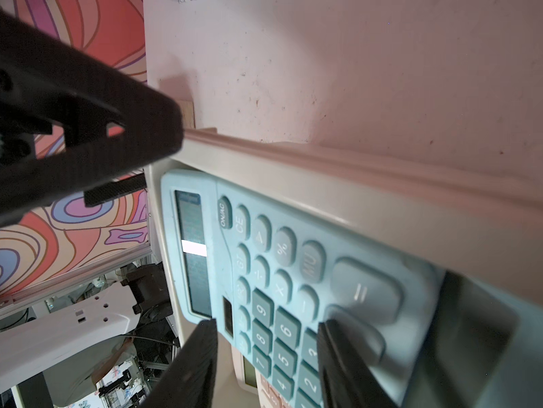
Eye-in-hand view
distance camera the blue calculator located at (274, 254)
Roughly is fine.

104 mm.

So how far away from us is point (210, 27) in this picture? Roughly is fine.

280 mm.

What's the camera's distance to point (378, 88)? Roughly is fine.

170 mm.

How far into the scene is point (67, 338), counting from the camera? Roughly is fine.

310 mm.

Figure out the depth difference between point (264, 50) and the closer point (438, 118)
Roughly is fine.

83 mm.

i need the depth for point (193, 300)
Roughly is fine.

170 mm.

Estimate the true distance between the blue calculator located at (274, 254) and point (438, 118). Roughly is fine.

141 mm.

